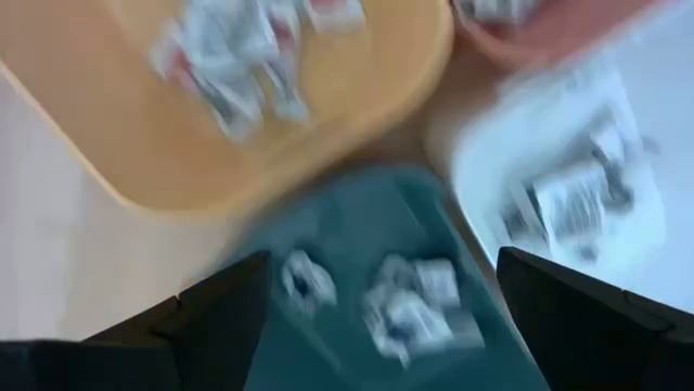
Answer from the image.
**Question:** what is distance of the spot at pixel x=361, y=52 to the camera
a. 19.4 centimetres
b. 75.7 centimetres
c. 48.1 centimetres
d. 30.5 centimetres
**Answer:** a.

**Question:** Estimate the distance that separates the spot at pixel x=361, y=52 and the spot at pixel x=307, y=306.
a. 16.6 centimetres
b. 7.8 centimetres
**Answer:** a.

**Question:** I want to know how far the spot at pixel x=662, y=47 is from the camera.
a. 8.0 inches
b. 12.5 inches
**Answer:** a.

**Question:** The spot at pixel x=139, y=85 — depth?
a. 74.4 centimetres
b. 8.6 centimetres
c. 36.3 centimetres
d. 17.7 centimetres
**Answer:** d.

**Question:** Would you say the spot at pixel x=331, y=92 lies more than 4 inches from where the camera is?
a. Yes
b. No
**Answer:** a.

